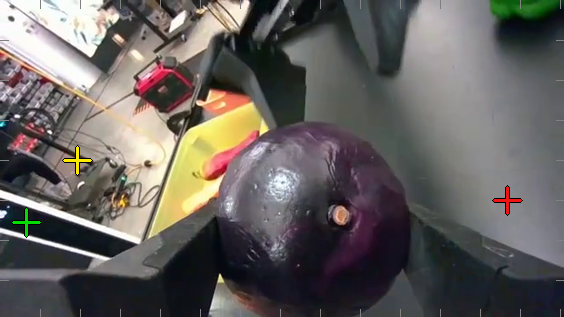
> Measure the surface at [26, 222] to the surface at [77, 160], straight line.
254 centimeters.
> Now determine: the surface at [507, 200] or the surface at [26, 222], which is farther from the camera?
The surface at [26, 222].
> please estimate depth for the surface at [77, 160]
363 centimeters.
